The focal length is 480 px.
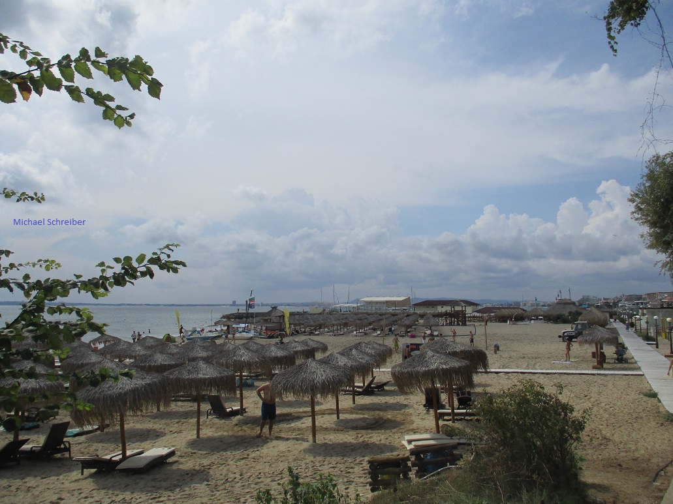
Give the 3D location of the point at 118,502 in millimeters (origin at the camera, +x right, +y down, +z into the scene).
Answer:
(-3360, 3863, 7391)

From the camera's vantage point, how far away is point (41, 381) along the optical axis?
34.0 feet

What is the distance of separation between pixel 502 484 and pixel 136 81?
5.43m

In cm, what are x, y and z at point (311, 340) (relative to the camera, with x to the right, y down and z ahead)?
(-101, 361, 1950)

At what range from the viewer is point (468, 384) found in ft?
34.0

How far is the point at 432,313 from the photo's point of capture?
59.0m

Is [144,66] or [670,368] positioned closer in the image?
[144,66]

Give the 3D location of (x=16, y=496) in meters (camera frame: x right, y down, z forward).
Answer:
(-5.25, 4.02, 7.88)

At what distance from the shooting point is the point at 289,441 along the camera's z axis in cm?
1020

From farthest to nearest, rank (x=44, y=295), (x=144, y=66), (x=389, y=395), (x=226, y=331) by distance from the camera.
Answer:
(x=226, y=331)
(x=389, y=395)
(x=44, y=295)
(x=144, y=66)

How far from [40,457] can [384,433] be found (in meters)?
7.02

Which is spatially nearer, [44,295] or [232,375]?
[44,295]

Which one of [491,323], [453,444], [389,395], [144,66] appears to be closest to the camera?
[144,66]

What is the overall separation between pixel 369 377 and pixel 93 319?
52.7 ft

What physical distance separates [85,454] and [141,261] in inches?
386

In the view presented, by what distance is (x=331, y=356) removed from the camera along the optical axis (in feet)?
42.3

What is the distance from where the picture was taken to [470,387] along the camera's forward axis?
1055 cm

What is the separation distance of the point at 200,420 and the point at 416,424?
523 cm

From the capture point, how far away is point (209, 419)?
12.8m

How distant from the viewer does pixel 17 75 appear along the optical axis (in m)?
1.79

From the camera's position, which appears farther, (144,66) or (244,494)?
(244,494)

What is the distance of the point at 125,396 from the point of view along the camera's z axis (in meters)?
8.94

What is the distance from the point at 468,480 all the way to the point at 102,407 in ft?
21.6
